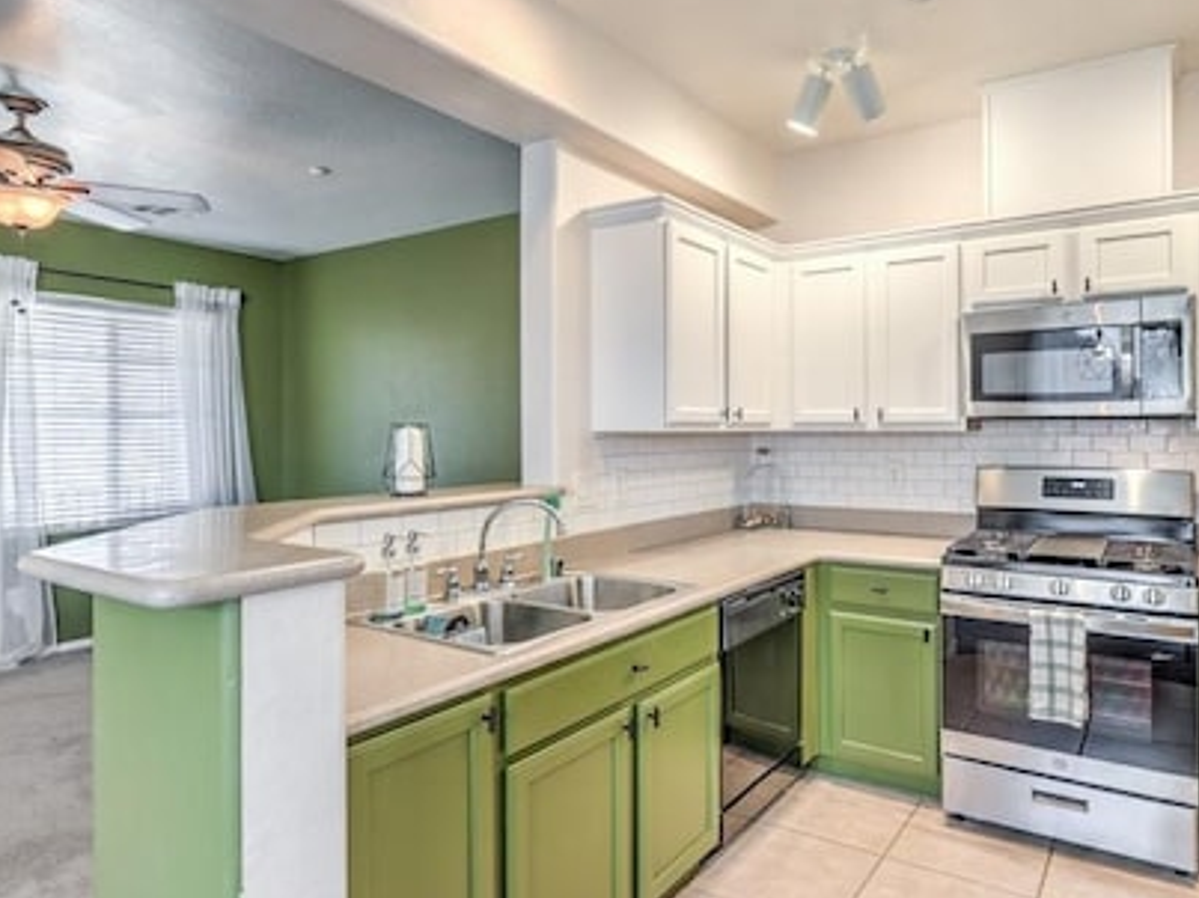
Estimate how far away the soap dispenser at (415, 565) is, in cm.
248.0
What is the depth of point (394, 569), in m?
2.420
